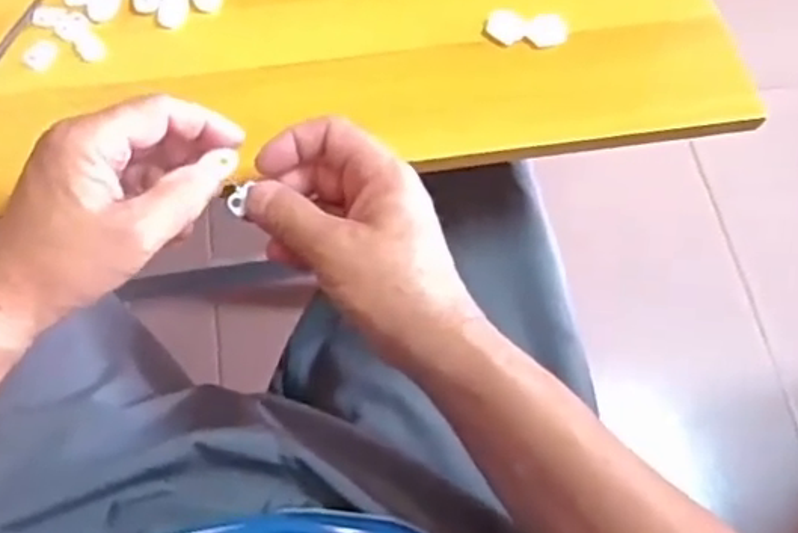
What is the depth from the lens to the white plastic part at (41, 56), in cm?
51.6
